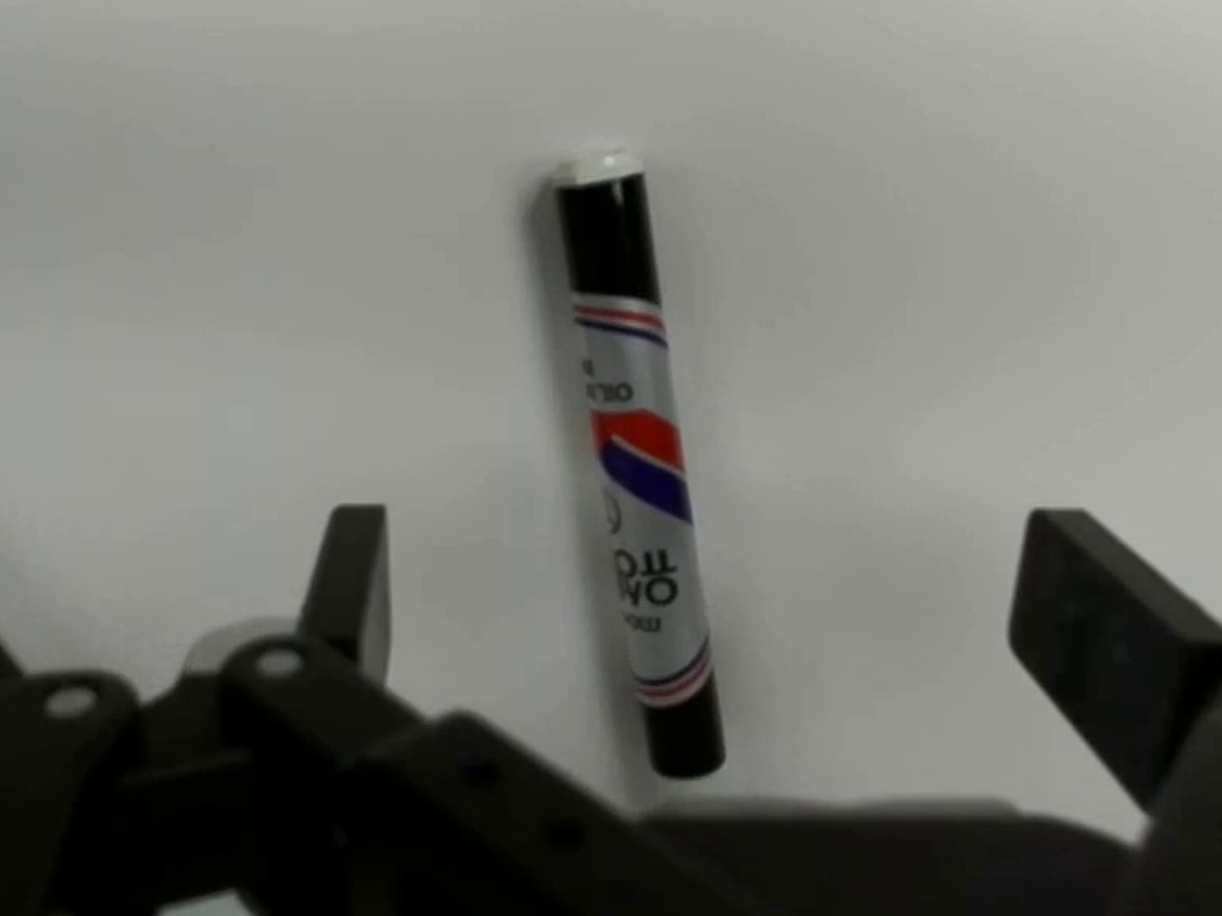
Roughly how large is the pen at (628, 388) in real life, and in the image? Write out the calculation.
Actual size ≈ 11.9 cm
Opposite edges: (594, 153), (686, 776)
Size in pixels = √((686 - 594)² + (776 - 153)²) = 630 px
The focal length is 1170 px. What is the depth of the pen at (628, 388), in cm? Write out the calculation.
Distance from the camera = focal length · actual size / size in pixels = 1170 · 11.9 / 630 = 22.1 cm
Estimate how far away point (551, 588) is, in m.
0.233
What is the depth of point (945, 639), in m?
0.230
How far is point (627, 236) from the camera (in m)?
0.199
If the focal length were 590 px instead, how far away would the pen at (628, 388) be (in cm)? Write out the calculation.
Distance from the camera = focal length · actual size / size in pixels = 590 · 11.9 / 630 = 11.1 cm
